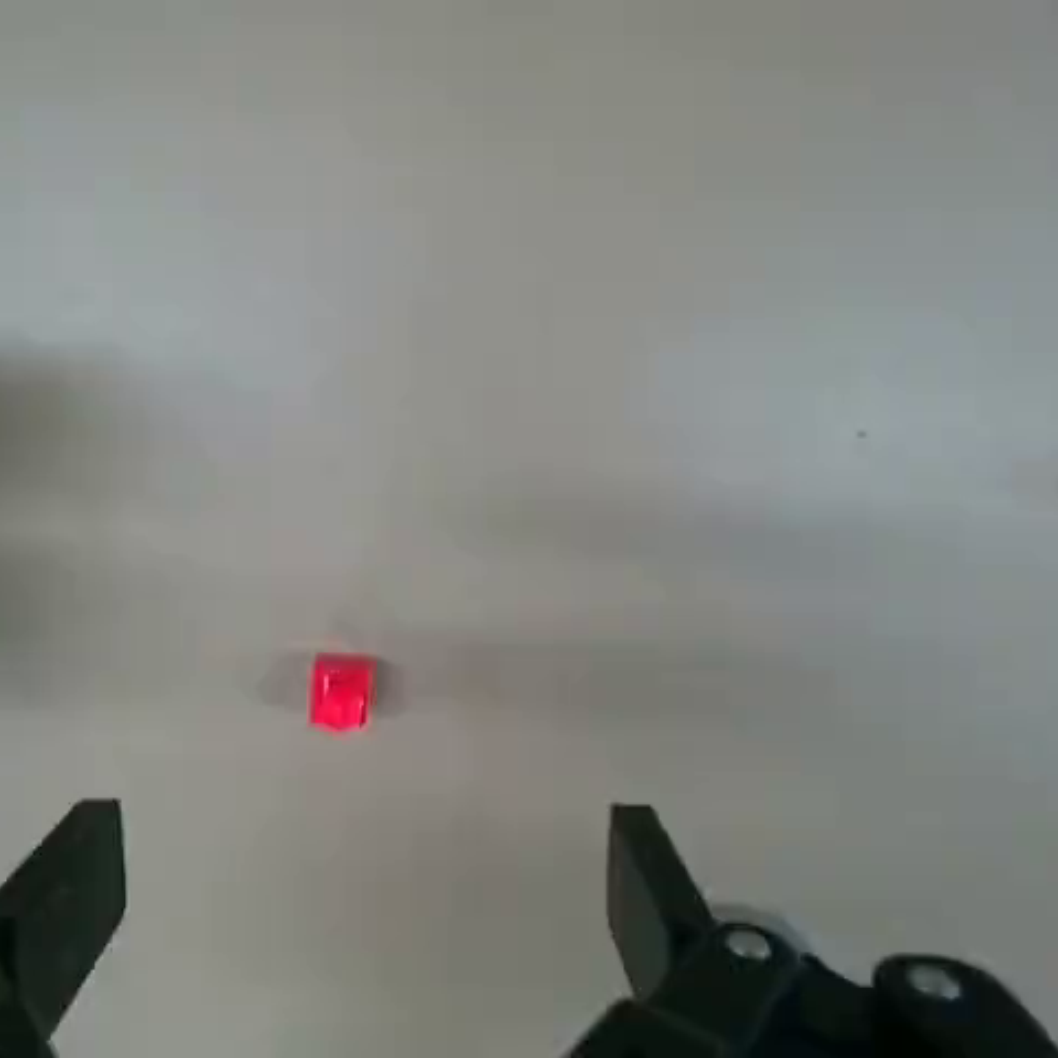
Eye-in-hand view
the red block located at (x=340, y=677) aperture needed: 0.034 meters
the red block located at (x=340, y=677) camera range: 0.472 meters
